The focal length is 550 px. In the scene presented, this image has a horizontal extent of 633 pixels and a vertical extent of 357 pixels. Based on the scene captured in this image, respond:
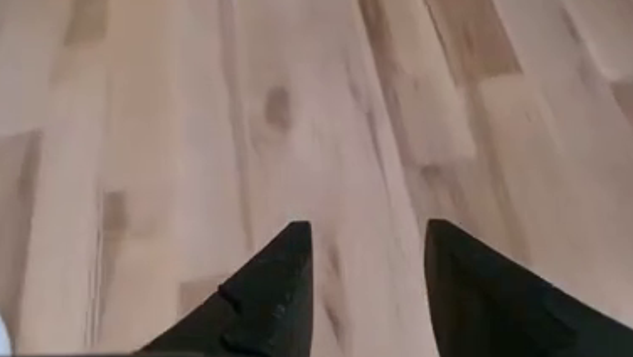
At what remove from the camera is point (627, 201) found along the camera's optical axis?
0.946 feet

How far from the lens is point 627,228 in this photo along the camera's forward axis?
28.2 centimetres

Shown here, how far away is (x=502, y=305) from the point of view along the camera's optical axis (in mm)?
71

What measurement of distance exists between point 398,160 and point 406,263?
6.1 cm

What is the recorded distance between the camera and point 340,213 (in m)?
0.305

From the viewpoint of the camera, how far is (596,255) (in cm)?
27.7

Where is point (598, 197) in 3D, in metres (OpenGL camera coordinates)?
(0.151, -0.010, -0.291)

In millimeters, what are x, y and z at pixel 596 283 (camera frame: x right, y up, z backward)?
(139, -52, -271)

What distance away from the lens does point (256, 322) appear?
0.219 feet

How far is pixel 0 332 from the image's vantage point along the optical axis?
11.25 inches

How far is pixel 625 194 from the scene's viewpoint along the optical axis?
0.290 m

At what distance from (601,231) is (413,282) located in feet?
0.333

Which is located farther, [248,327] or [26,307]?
[26,307]

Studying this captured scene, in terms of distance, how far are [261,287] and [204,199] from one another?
25.0 centimetres

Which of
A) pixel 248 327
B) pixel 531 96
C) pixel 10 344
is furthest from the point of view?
pixel 531 96

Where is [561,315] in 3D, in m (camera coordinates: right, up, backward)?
(0.031, -0.017, -0.069)

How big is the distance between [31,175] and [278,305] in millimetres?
322

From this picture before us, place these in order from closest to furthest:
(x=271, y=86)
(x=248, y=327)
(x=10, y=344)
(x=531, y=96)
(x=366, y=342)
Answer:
(x=248, y=327) < (x=366, y=342) < (x=10, y=344) < (x=531, y=96) < (x=271, y=86)

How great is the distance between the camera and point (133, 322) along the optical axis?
29.1cm

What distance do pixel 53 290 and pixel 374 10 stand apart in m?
0.264

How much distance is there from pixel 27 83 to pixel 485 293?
385 millimetres

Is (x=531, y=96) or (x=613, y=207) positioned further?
(x=531, y=96)

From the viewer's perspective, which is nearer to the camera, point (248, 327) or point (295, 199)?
point (248, 327)
